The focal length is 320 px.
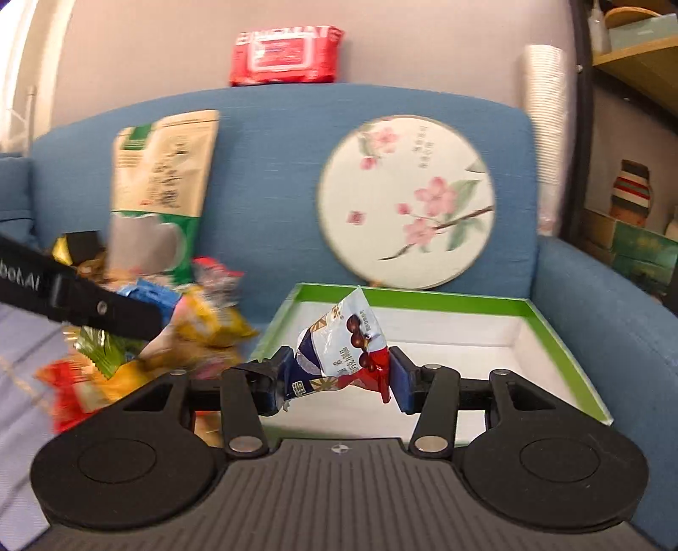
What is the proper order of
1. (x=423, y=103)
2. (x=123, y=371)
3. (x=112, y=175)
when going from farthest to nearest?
(x=112, y=175) → (x=423, y=103) → (x=123, y=371)

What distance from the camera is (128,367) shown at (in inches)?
8.14

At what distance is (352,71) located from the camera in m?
0.410

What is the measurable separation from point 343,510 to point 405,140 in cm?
34.7

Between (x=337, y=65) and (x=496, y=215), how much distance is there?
0.326m

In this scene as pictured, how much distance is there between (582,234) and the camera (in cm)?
40.7

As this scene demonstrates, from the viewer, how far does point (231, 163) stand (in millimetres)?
384

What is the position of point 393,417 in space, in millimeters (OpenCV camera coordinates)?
(45, 124, 260)

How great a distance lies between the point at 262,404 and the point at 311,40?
466 millimetres

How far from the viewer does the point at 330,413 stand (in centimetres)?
26.4

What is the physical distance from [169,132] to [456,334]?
1.494ft

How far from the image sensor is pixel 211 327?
0.868 ft

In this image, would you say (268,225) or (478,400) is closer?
(478,400)

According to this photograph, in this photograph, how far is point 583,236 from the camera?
15.86 inches

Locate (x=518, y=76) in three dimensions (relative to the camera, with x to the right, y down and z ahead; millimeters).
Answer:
(284, -325, 374)

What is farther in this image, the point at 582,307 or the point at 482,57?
the point at 482,57

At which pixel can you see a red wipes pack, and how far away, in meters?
(288, 51), 0.367 meters

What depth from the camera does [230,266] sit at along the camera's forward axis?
0.397 m
